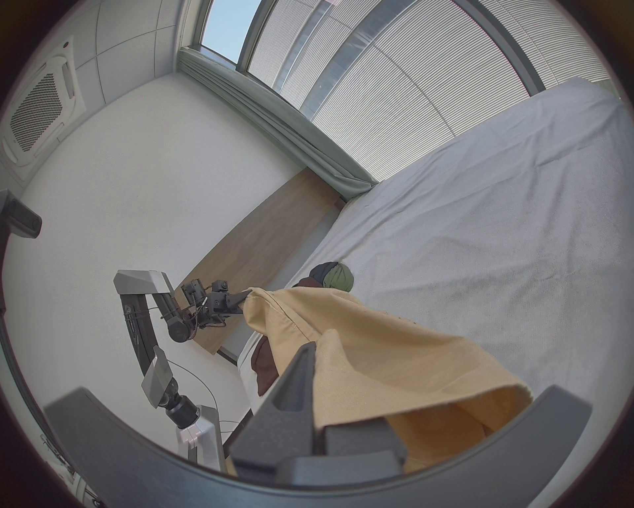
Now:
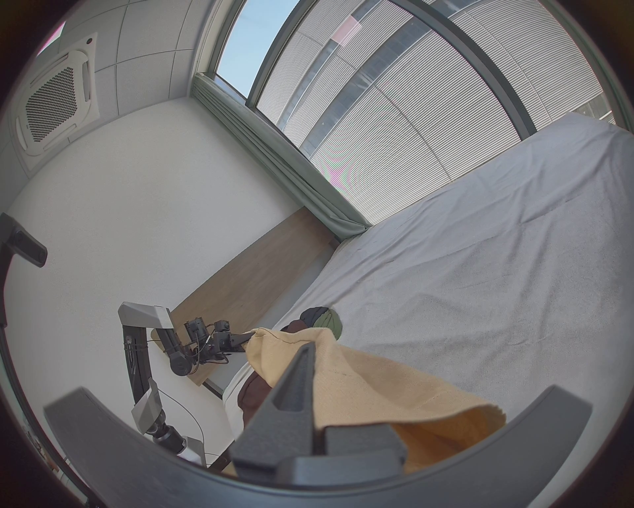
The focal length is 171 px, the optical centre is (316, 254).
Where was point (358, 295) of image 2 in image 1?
[368, 246]
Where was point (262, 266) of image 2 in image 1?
[267, 229]
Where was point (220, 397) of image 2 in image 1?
[235, 363]
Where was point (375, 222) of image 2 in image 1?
[382, 179]
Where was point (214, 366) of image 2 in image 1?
[227, 333]
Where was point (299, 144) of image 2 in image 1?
[298, 106]
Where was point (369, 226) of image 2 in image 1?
[376, 183]
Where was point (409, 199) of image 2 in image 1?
[417, 154]
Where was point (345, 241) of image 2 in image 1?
[351, 200]
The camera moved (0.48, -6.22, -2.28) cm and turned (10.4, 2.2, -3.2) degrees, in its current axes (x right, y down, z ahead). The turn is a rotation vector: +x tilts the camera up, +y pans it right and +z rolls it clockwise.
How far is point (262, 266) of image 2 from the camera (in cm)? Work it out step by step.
In image 1: (267, 229)
Lens distortion: small
Without the rotation = (267, 229) rotated by (-10.4, -2.2, 3.2) degrees = (261, 257)
Parallax in y = 257 - 266 = -9 px, too small to triangulate
Estimated depth ≈ 112.2 cm
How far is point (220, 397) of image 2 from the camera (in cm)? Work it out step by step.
In image 1: (235, 363)
Lens distortion: too large to triangulate
Estimated depth ≈ 68.6 cm
